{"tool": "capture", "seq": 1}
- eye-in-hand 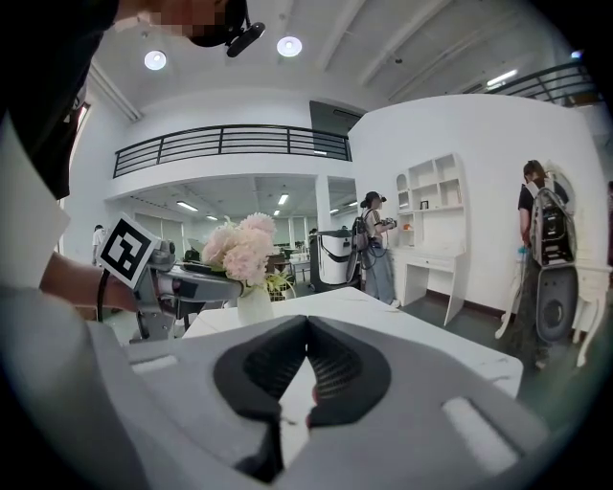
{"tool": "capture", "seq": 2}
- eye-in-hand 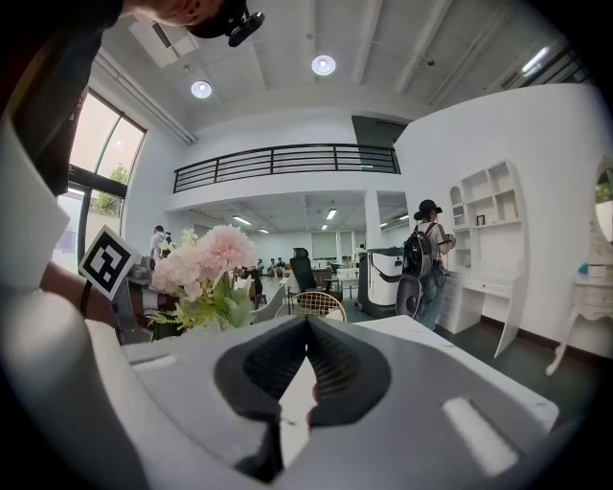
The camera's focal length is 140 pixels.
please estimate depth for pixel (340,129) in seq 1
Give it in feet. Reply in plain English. About 15.6 feet from the camera.
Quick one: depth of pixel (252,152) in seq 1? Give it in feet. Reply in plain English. 8.7 feet from the camera.
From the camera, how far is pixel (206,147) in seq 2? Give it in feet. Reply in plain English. I'd say 10.6 feet.
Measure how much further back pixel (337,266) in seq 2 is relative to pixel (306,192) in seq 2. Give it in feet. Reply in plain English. Pixel (337,266) in seq 2 is farther by 12.2 feet.
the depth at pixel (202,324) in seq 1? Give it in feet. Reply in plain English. Roughly 1.3 feet.
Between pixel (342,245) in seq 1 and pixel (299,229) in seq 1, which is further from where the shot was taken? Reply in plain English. That would be pixel (299,229) in seq 1.
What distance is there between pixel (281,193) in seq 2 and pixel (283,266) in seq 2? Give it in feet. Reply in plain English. Around 14.5 feet, point to point.
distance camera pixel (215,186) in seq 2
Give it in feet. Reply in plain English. The camera is 9.9 feet from pixel (215,186) in seq 2.
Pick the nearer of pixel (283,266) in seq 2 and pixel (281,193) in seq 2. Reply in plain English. I'd say pixel (281,193) in seq 2.
